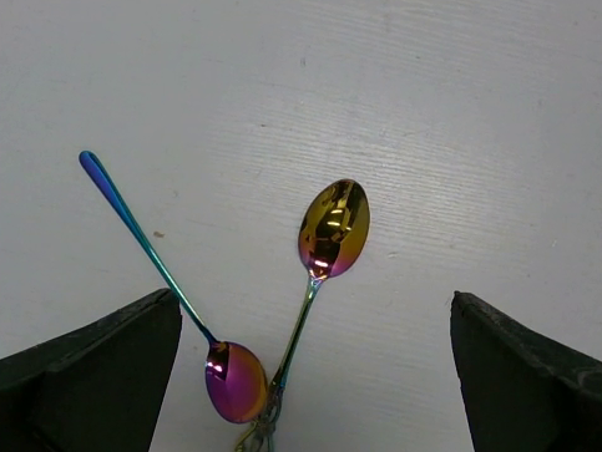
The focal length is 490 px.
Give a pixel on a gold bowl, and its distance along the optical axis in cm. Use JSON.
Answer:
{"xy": [334, 228], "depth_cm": 30.3}

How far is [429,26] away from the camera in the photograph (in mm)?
339

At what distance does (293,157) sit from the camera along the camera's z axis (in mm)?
334

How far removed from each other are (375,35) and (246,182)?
13.5 centimetres

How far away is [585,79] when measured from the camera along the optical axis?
0.331 metres

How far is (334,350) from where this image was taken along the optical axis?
0.321 metres

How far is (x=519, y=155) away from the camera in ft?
1.078

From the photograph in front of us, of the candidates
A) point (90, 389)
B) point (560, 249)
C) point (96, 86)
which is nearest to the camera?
point (90, 389)

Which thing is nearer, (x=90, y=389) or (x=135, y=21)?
(x=90, y=389)

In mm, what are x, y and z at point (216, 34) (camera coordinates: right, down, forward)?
(-58, -131, 344)

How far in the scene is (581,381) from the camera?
0.247ft

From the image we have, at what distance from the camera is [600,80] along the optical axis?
331 millimetres

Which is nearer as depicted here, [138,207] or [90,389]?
[90,389]

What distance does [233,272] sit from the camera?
32.9 cm

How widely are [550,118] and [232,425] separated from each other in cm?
29.9

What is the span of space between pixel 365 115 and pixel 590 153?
15.7 cm

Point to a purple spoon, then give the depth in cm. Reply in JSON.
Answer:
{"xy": [237, 380], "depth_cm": 30.2}

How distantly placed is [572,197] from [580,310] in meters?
0.078

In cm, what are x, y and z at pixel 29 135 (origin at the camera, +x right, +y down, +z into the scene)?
(-18.4, -6.1, 34.4)
